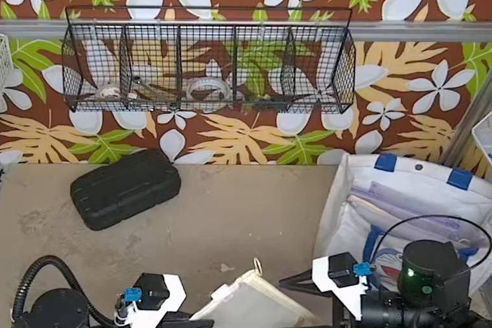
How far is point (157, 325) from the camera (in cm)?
51.9
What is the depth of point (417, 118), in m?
1.16
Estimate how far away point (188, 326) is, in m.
0.57
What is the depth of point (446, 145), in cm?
121.6
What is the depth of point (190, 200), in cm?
117.9
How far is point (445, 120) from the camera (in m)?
1.16
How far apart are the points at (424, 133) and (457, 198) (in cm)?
30.8
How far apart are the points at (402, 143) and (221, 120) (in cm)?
47.1
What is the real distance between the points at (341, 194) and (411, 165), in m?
0.14
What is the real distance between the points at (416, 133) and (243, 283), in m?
0.84
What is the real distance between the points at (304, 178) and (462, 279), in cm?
73.0
